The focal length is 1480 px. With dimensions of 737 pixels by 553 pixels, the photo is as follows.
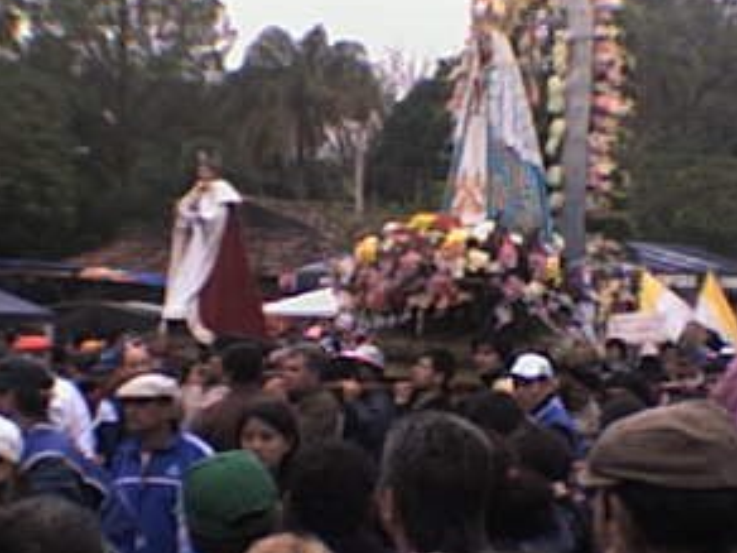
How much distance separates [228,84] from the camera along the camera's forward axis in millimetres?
48447

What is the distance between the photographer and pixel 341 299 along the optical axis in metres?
11.1

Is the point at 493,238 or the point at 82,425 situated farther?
the point at 493,238

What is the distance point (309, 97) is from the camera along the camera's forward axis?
45.3 m

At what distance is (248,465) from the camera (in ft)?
14.1

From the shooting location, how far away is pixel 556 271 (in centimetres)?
1066

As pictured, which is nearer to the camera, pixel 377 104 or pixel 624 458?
pixel 624 458

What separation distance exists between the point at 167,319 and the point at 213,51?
39.6m

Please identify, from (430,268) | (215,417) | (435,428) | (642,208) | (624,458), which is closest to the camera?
(624,458)

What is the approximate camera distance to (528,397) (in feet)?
26.6

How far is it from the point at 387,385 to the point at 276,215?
30.2 metres

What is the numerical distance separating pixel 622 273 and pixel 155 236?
3218 centimetres

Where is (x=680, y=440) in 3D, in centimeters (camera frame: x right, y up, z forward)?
(63, -33, 300)

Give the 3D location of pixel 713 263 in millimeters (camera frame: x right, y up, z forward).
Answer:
(7648, 280, 33076)

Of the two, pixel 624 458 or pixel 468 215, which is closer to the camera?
pixel 624 458

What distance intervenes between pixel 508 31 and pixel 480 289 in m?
3.40

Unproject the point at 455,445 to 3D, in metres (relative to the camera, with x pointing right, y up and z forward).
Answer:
(0.22, -0.42, 3.72)

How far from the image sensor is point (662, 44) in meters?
51.1

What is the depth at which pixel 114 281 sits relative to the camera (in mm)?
36337

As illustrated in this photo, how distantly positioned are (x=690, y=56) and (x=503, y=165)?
38886mm

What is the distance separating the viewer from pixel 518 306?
33.8ft

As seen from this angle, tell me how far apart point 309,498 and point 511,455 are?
0.98 metres

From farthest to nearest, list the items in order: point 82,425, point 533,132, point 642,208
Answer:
point 642,208
point 533,132
point 82,425
